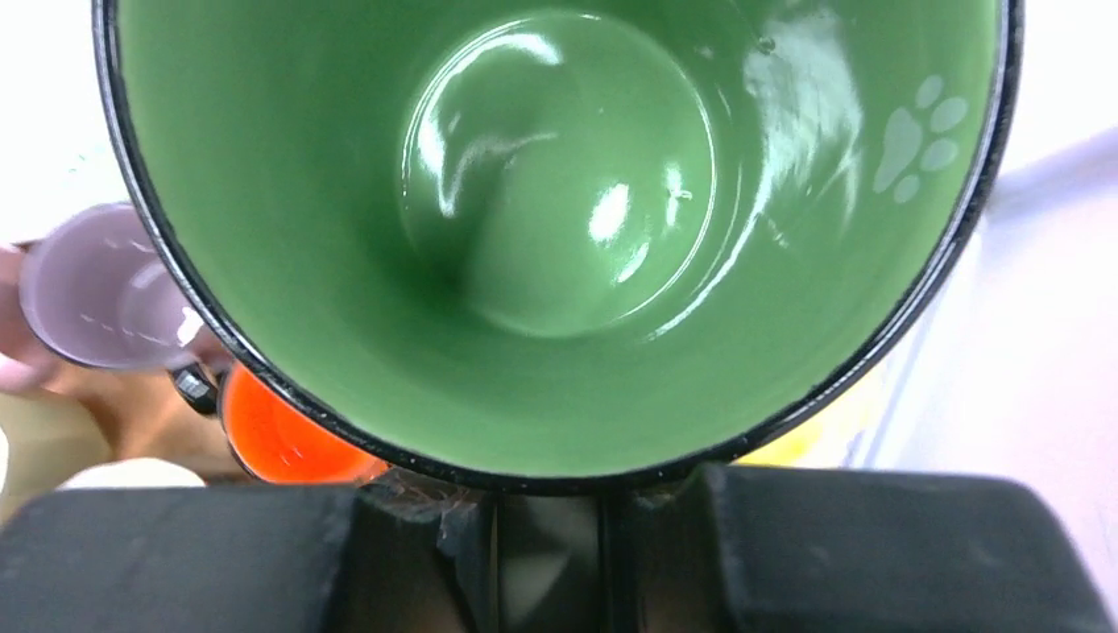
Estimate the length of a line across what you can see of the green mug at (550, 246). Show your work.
Real size ≈ 11.4 cm
Opposite edges: (157, 246), (963, 246)
Apparent size = 963 − 157 = 806 px
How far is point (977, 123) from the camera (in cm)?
7.9
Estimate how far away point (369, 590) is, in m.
0.03
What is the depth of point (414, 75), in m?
0.14
